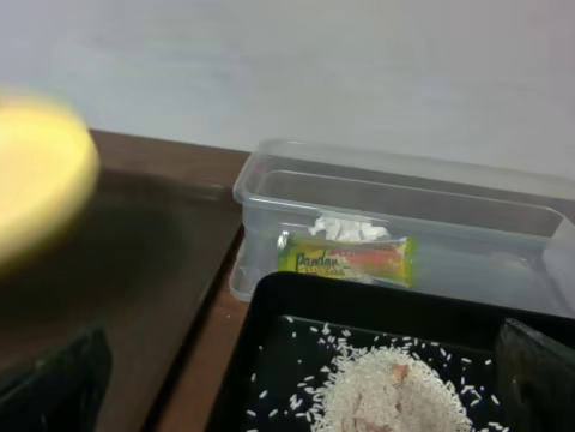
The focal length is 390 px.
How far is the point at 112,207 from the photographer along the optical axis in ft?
1.467

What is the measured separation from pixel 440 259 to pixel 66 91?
624mm

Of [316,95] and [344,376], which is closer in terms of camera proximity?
[344,376]

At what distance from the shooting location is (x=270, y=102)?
0.579 m

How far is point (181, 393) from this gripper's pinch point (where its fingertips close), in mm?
200

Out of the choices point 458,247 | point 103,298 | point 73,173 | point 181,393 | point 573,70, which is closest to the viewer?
point 181,393

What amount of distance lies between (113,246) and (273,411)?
23.1 cm

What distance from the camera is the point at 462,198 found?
1.281ft

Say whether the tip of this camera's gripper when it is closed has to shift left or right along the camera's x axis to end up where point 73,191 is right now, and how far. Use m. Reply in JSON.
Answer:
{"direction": "left", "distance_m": 0.158}

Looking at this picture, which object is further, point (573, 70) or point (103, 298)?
point (573, 70)

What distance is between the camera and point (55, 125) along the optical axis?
0.336 m

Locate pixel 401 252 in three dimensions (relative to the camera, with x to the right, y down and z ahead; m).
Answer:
(0.108, 0.035, 0.367)

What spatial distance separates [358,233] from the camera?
359 mm

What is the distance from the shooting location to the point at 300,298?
315 millimetres

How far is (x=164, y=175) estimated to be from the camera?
529 millimetres

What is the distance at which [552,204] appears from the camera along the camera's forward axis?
374mm

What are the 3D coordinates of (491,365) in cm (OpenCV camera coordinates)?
(15.4, 11.3, 28.9)

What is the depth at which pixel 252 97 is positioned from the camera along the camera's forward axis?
0.581 meters

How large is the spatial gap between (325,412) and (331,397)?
1.1cm

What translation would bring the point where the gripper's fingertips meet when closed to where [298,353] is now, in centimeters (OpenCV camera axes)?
(0.7, 6.8, 19.6)

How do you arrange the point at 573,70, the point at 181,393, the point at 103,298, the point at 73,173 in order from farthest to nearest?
1. the point at 573,70
2. the point at 103,298
3. the point at 73,173
4. the point at 181,393

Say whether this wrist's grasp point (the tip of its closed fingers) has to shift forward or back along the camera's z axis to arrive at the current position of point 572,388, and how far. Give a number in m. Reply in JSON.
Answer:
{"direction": "back", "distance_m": 0.027}

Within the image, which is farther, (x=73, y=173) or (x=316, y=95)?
(x=316, y=95)

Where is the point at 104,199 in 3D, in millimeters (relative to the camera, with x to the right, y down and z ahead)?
(-214, -19, 459)

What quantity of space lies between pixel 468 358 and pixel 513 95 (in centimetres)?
38.1

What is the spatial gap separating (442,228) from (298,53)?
12.92 inches

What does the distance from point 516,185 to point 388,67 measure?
241 millimetres
